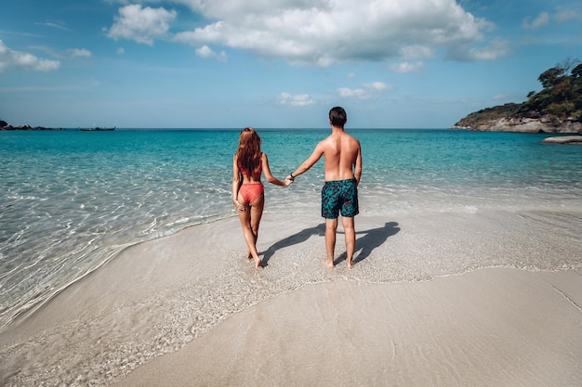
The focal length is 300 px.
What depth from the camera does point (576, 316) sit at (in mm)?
3418

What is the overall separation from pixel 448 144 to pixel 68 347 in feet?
159

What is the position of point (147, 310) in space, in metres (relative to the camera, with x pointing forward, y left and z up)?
(3.76, 1.79, -1.46)

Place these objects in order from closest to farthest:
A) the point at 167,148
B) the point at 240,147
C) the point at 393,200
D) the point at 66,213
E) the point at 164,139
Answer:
the point at 240,147
the point at 66,213
the point at 393,200
the point at 167,148
the point at 164,139

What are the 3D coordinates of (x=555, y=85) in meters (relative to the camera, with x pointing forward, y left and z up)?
(72.12, -63.22, 25.78)

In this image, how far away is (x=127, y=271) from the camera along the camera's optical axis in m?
4.95

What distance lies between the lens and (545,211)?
26.9 ft

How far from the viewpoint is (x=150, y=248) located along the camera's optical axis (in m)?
5.86

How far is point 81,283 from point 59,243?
2.09 m

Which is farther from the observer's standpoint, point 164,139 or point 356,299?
point 164,139

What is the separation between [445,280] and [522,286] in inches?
37.6

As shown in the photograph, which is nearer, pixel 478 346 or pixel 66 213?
pixel 478 346

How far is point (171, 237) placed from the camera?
6461 mm

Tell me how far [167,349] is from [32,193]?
10277mm

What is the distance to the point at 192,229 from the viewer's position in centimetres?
693

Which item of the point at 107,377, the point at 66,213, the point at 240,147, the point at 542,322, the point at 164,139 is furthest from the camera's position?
the point at 164,139

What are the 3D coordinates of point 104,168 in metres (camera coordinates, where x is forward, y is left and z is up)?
(16.92, 10.45, 1.41)

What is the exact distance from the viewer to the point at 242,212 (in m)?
4.80

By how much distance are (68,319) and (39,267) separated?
2.12 meters

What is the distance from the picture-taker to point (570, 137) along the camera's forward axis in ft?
124

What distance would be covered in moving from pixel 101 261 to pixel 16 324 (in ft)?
5.57

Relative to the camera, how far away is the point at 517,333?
315 centimetres

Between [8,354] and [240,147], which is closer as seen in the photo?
[8,354]
